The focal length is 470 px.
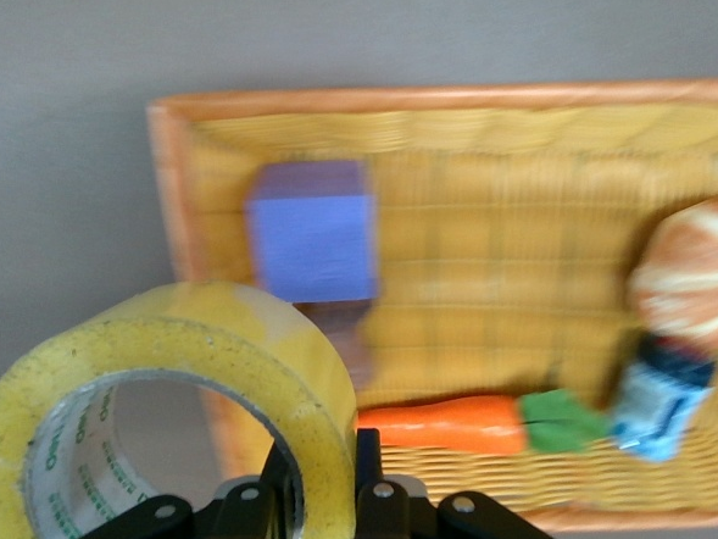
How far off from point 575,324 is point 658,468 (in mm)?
128

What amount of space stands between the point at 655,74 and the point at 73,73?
13.64 inches

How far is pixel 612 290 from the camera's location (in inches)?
12.59

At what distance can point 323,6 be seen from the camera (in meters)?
0.269

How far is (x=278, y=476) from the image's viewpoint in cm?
12.6

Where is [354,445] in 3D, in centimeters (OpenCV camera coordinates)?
(-0.1, 5.1, 13.5)

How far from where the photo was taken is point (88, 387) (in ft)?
0.382

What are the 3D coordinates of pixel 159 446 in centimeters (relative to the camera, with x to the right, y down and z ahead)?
(-16.2, 14.4, 37.8)

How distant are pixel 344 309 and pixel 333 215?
0.081 m

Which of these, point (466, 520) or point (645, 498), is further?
point (645, 498)

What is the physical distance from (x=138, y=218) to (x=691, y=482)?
0.431 metres

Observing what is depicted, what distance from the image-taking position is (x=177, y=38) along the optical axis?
0.903ft

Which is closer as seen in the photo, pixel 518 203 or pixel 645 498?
pixel 518 203

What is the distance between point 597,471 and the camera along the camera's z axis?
0.339 m

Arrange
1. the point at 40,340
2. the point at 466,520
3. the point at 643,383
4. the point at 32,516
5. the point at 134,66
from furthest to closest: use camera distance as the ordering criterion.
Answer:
the point at 40,340 → the point at 643,383 → the point at 134,66 → the point at 32,516 → the point at 466,520

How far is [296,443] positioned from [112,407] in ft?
0.275

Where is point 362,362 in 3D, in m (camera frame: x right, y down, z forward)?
(0.002, 0.063, 0.317)

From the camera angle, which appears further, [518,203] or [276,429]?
[518,203]

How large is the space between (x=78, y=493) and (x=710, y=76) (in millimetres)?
372

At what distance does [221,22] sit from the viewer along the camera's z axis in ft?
0.893

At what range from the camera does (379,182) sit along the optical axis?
29.5 cm

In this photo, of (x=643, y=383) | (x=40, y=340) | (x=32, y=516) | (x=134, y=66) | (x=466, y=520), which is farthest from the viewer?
(x=40, y=340)

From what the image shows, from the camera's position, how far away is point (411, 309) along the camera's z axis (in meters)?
0.327
